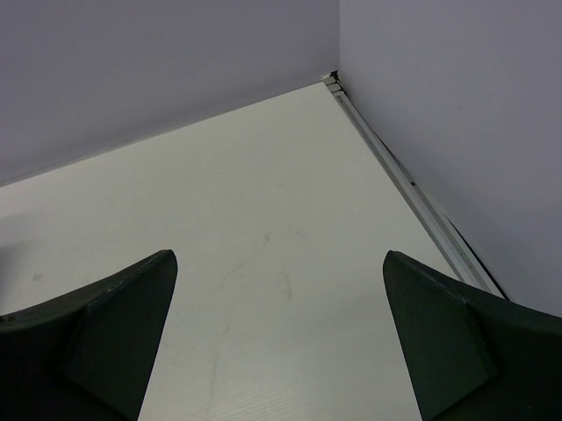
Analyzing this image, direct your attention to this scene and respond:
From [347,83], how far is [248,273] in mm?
494

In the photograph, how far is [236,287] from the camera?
513 millimetres

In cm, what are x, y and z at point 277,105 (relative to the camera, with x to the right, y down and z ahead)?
(-0.3, -22.2, 73.9)

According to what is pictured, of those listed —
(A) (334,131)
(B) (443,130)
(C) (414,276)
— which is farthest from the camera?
(A) (334,131)

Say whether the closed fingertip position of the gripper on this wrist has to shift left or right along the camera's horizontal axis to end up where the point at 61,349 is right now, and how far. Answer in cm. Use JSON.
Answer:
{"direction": "left", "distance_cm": 4.4}

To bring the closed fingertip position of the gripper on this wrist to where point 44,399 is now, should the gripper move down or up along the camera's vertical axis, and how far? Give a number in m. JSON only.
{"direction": "down", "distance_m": 0.020}

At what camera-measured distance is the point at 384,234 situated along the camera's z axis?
527 millimetres

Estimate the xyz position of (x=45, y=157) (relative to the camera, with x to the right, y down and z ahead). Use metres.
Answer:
(-0.515, -0.114, 0.753)

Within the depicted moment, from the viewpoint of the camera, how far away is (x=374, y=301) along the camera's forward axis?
0.470 meters

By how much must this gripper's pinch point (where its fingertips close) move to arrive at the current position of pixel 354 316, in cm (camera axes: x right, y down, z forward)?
(10.4, 12.4, 31.3)

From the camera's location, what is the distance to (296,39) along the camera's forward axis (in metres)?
0.699

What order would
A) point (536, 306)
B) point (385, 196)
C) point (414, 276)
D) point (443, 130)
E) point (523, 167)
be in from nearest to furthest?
point (414, 276), point (523, 167), point (536, 306), point (443, 130), point (385, 196)

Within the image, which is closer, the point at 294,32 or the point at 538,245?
the point at 538,245

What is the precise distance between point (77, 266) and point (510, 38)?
66.8 cm

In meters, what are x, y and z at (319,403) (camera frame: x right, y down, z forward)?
(0.048, 0.233, 0.410)

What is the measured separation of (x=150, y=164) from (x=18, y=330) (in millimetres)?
673

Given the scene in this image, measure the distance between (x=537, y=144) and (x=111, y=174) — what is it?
69.1 cm

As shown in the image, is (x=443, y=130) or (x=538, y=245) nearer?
(x=538, y=245)

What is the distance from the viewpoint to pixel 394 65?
55.4 centimetres

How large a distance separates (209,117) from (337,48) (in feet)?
1.041

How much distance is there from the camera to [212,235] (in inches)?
22.55

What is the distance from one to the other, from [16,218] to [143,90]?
0.350 metres

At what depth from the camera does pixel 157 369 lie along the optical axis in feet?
1.511

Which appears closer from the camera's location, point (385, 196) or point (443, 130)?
point (443, 130)

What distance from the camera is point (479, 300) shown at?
0.088 m

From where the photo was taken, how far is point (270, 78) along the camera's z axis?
75.7 centimetres

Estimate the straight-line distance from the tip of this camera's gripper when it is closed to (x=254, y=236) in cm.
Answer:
41.2
